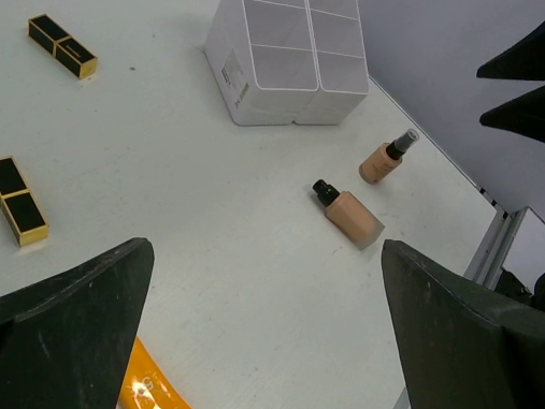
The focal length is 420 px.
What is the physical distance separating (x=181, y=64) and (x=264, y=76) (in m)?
0.110

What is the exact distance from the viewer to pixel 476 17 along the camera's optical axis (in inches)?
25.98

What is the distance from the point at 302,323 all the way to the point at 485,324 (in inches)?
14.72

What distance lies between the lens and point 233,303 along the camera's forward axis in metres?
0.412

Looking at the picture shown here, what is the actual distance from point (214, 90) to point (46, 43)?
194 mm

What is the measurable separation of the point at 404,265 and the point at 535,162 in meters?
0.723

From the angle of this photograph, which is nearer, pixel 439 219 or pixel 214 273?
pixel 214 273

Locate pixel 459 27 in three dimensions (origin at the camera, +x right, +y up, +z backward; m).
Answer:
(0.308, 0.292, -0.681)

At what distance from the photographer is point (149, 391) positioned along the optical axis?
32.6 cm

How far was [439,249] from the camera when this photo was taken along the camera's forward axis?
594mm

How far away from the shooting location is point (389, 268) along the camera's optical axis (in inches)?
5.51

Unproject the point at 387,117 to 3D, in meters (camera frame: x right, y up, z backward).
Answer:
(0.194, 0.146, -0.705)

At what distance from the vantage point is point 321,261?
48.7 centimetres

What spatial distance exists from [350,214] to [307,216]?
52 millimetres

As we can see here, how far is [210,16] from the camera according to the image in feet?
2.040

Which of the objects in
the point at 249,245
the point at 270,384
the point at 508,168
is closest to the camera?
the point at 270,384

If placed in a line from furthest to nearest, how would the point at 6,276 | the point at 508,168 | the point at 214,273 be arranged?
the point at 508,168 > the point at 214,273 > the point at 6,276

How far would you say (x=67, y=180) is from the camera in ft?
1.306

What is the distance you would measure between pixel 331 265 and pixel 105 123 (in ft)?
0.965

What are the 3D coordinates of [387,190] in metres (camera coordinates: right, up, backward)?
(0.166, 0.020, -0.606)

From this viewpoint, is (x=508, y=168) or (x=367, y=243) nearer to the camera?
(x=367, y=243)

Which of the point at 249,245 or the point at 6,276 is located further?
the point at 249,245

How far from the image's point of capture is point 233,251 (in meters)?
0.441
